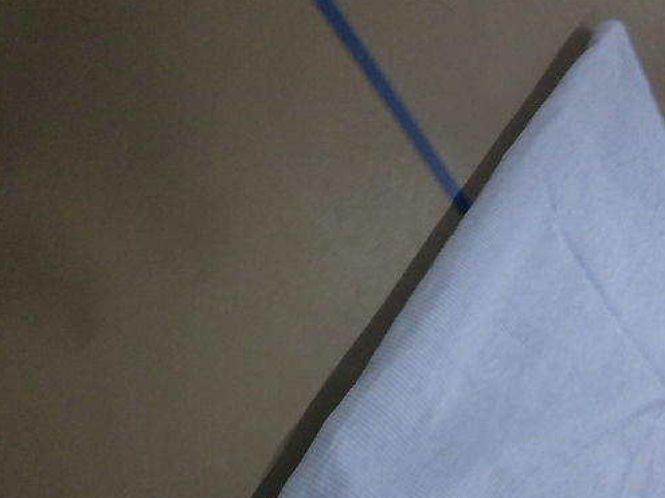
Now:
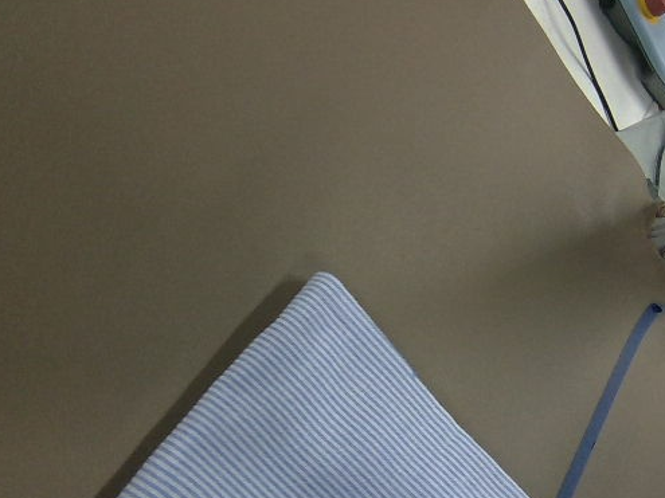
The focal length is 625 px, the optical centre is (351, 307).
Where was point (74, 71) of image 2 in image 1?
out of view
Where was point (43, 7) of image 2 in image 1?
out of view
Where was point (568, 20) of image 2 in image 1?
out of view
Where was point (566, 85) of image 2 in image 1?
out of view
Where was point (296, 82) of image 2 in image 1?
out of view
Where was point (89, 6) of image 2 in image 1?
out of view
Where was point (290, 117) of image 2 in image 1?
out of view
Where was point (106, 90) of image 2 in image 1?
out of view
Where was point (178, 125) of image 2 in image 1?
out of view
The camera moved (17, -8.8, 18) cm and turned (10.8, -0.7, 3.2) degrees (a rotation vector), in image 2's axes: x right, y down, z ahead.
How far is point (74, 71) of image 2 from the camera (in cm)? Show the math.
Match in image 1: out of view, so can't triangulate
Depth ≈ 20.6 cm
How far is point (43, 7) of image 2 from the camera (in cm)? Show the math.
Match in image 1: out of view, so can't triangulate
Depth ≈ 20.3 cm
